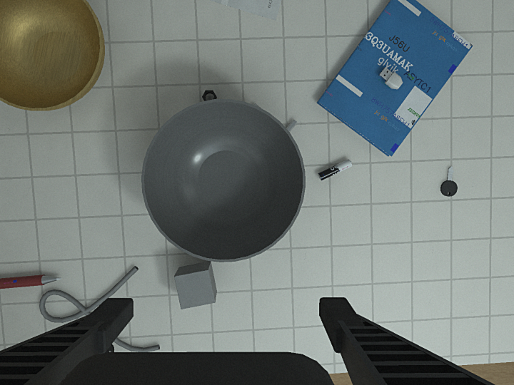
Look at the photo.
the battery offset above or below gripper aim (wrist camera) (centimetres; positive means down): -4.3
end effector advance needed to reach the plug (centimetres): 36.0
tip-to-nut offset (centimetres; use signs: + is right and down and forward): [-4.9, -14.0, +36.6]
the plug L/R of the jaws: right
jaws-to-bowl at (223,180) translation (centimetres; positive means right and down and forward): [-2.9, -3.0, +37.1]
